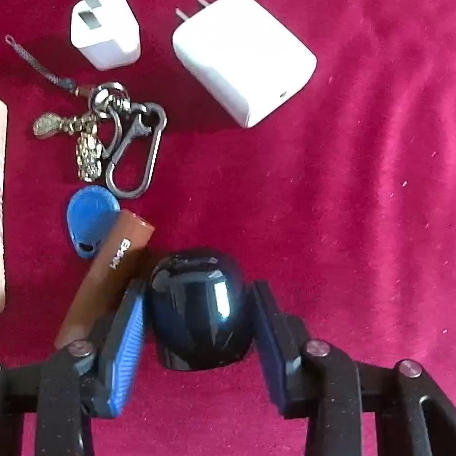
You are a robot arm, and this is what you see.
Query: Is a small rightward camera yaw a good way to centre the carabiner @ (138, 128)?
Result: no
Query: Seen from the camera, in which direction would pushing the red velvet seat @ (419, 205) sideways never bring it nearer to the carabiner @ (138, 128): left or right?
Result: right
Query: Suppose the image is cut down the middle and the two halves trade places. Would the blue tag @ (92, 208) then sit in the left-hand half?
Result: no
